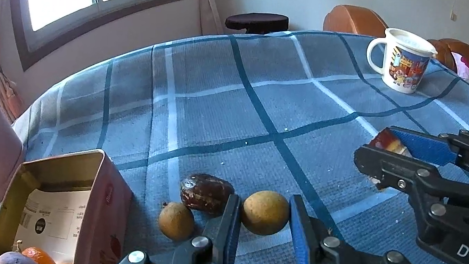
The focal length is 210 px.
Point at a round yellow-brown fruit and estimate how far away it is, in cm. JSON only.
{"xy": [265, 212], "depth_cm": 10.6}
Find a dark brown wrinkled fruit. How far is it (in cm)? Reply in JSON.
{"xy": [205, 192], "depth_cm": 13.4}
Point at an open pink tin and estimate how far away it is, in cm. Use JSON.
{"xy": [98, 205], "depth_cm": 10.7}
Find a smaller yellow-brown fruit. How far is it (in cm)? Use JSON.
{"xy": [176, 221], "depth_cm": 12.5}
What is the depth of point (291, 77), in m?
0.314
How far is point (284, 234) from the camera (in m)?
0.140
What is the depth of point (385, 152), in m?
0.107
